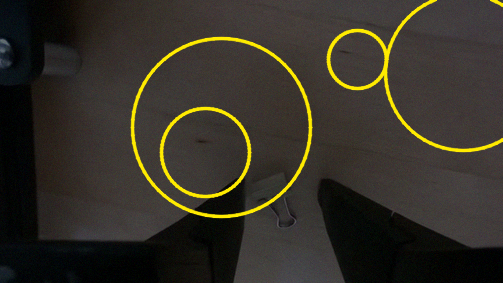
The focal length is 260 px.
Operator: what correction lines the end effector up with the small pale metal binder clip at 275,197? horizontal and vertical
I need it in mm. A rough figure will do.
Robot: 1mm to the left, 4mm down
